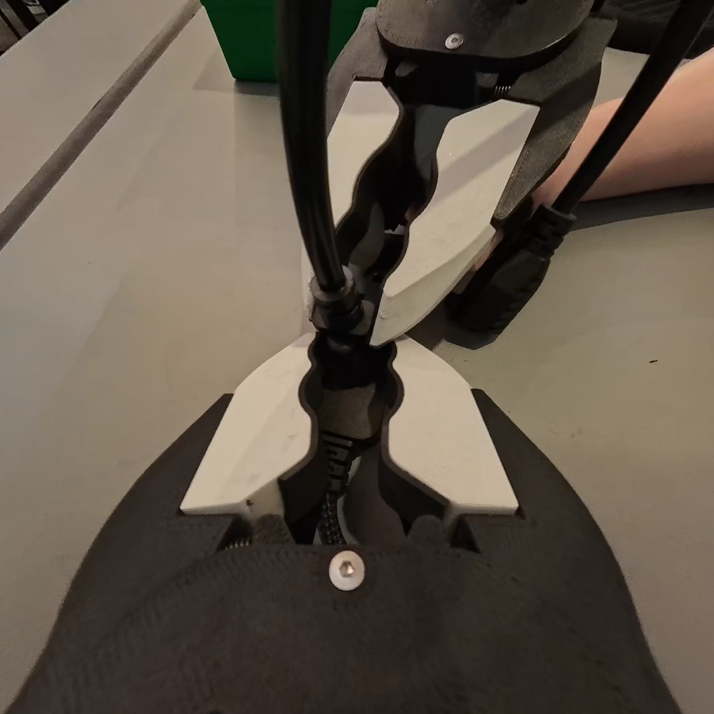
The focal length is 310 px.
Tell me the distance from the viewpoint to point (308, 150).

6 centimetres.

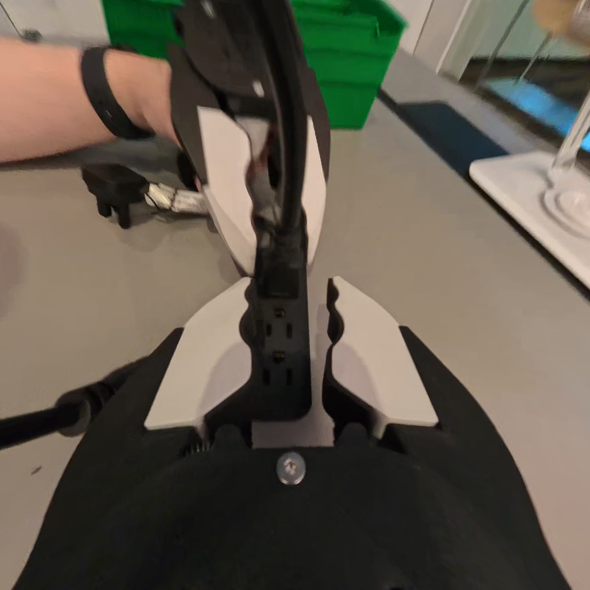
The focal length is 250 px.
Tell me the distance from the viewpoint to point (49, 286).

18 centimetres.

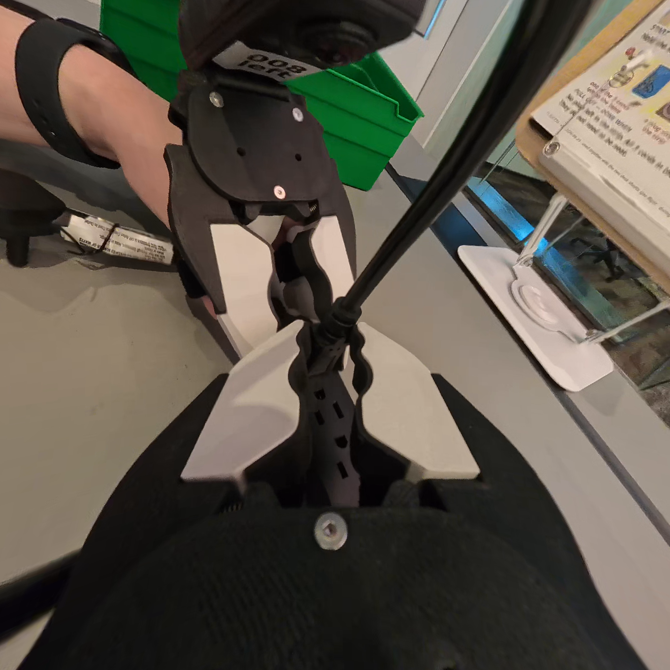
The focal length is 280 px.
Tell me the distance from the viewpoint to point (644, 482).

27 centimetres.

